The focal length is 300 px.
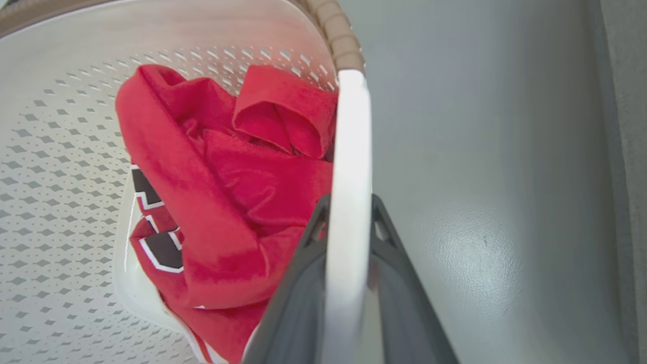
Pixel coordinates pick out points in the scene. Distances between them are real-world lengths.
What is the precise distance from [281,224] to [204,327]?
0.251 ft

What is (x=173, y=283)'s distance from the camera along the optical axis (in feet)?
0.56

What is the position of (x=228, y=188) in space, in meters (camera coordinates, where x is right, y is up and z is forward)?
(-0.051, -0.004, 0.164)

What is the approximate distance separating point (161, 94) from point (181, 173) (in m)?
0.05

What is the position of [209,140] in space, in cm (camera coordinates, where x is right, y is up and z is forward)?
(-6.3, 2.3, 16.9)

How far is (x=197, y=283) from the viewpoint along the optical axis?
0.506 ft

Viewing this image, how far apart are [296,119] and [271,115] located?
0.048ft

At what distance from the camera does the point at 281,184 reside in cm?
16.7

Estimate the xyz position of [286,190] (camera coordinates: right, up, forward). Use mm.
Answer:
(-20, -5, 166)

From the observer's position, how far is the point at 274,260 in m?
0.15

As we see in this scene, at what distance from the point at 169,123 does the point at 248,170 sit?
0.156ft

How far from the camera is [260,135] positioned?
0.17m

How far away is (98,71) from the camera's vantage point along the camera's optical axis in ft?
0.65

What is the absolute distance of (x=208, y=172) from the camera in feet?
0.52

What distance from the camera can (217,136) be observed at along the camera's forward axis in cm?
17.0

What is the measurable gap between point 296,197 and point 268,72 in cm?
7.0

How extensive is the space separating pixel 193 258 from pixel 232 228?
0.03 m

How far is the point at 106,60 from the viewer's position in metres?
0.19
